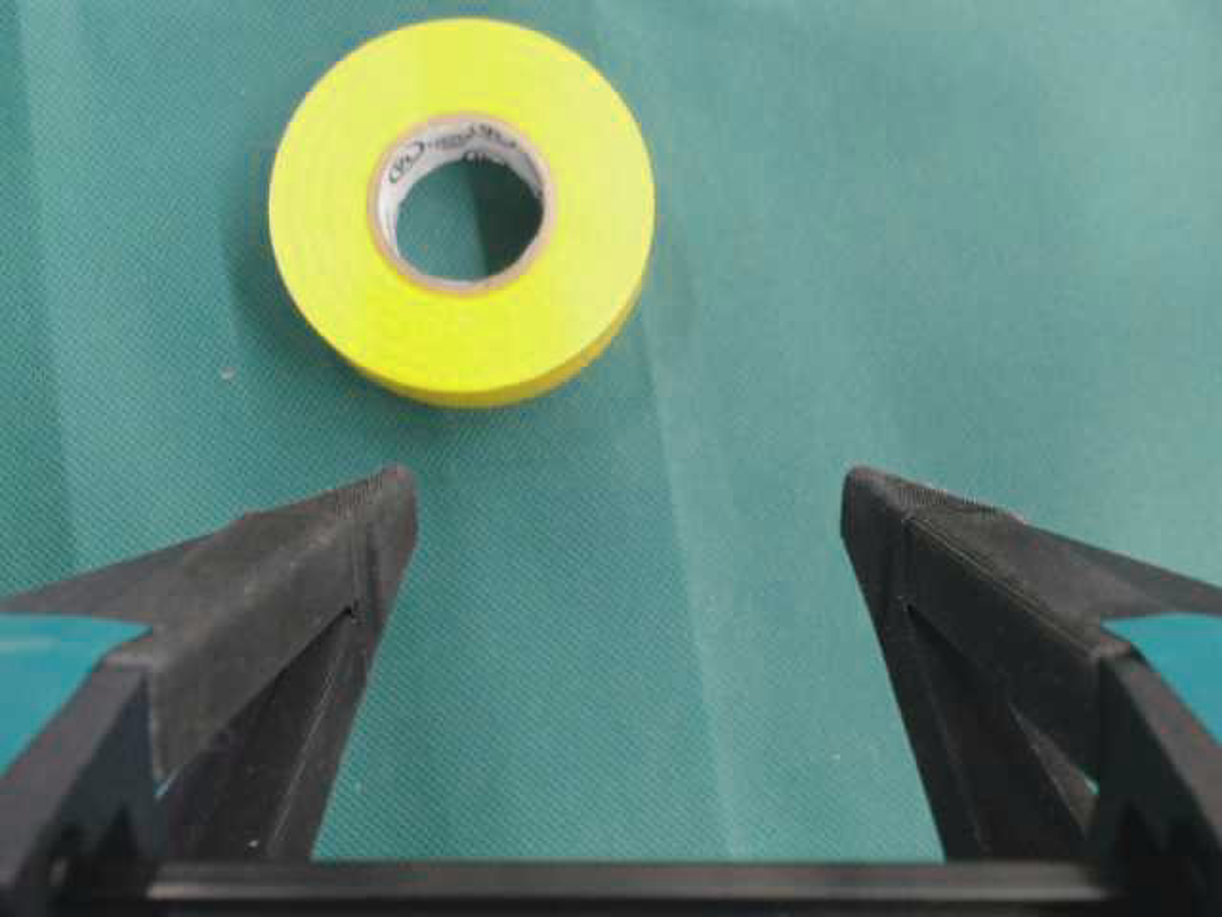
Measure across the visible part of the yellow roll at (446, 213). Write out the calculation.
Real size ≈ 7.3 cm
Edges: (270, 213), (652, 213)
Size in the image = 652 − 270 = 382 px
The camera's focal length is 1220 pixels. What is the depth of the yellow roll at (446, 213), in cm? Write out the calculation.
Distance from the camera = focal length × real size / size in the image = 1220 × 7.3 / 382 = 23.3 cm
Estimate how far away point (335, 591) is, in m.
0.14
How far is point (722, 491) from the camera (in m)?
0.24
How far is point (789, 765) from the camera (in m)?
0.24
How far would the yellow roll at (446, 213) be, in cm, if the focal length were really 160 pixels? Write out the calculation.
Distance from the camera = focal length × real size / size in the image = 160 × 7.3 / 382 = 3.1 cm
